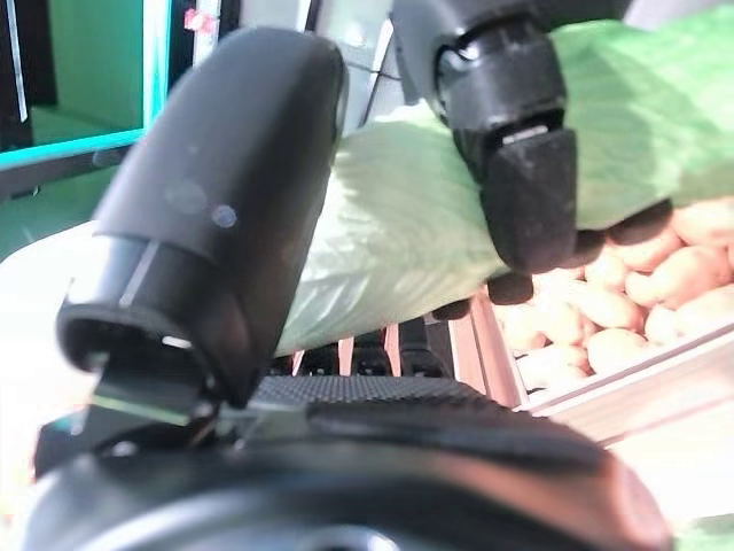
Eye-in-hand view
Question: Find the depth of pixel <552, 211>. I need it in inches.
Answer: about 4.2 inches

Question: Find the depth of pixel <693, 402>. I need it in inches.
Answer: about 13.1 inches

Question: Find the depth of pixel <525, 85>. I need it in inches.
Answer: about 3.6 inches

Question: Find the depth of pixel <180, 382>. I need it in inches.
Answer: about 2.1 inches

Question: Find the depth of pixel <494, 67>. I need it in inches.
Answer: about 3.7 inches

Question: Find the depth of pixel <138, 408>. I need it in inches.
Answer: about 2.1 inches

